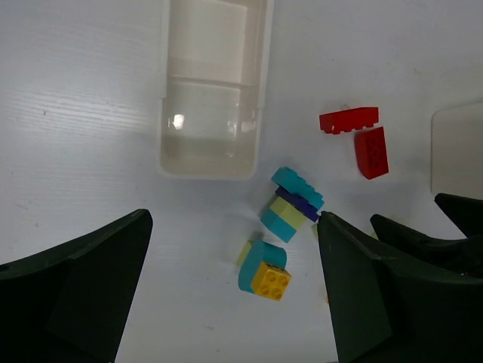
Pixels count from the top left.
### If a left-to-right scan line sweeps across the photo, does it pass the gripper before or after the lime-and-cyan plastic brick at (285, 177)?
before

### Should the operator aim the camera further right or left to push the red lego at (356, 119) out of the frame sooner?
left

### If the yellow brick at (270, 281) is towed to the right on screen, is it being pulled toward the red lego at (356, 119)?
yes

